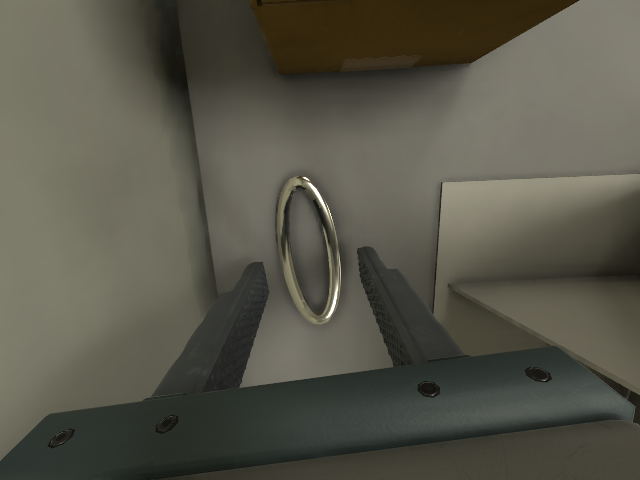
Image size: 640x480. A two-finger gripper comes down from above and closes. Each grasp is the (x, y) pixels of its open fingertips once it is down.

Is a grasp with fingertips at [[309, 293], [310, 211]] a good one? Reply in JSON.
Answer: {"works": false, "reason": "misses"}

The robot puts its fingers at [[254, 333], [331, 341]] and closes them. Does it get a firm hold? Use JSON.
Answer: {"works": false, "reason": "misses"}

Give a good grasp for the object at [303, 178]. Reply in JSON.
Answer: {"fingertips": [[267, 258], [353, 250]]}

